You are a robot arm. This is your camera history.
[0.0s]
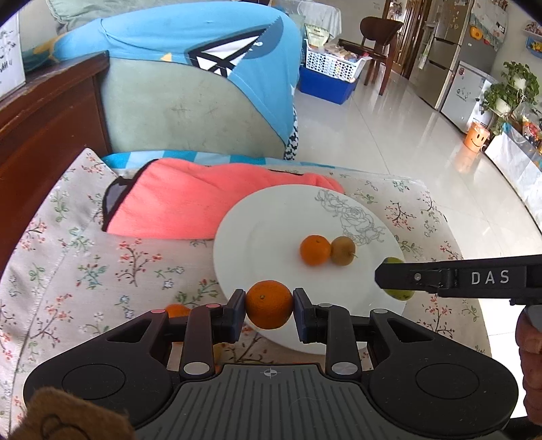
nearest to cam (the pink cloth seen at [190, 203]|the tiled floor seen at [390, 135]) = the pink cloth
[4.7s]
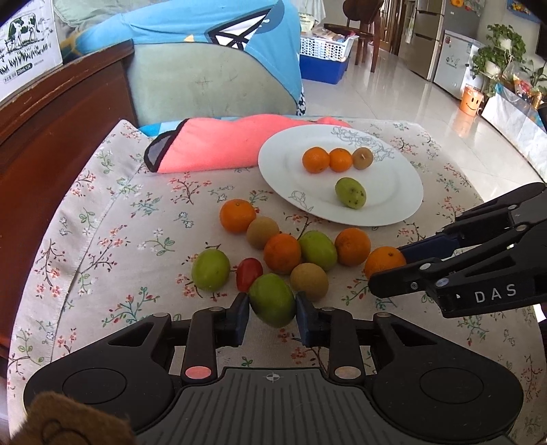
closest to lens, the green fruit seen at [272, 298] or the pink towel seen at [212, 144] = the green fruit
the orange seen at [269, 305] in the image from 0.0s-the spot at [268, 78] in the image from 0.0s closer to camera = the orange seen at [269, 305] in the image from 0.0s
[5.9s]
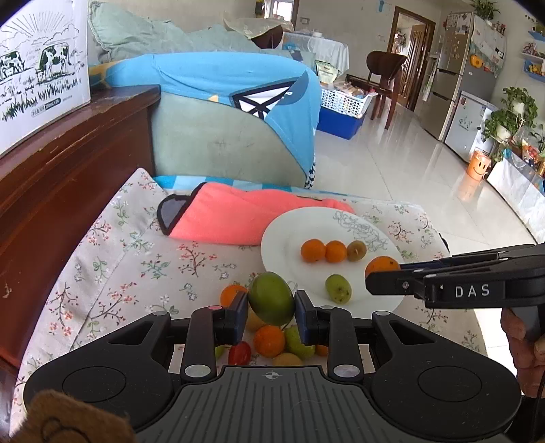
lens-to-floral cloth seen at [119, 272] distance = 11.1 inches
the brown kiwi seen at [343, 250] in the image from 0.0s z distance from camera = 9.6 inches
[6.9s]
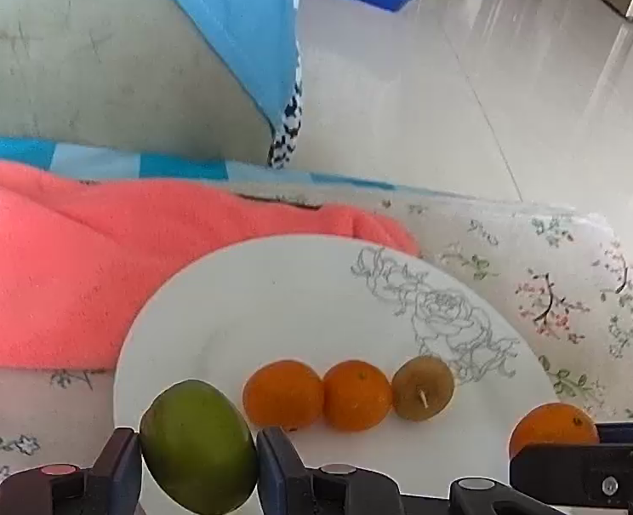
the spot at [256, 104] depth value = 15.7 inches
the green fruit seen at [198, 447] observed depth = 5.5 inches
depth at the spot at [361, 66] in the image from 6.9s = 54.3 inches
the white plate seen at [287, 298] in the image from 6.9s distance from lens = 12.1 inches
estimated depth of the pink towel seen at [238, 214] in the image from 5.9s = 13.9 inches
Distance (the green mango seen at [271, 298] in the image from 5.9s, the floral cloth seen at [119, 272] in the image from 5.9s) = 9.5 inches
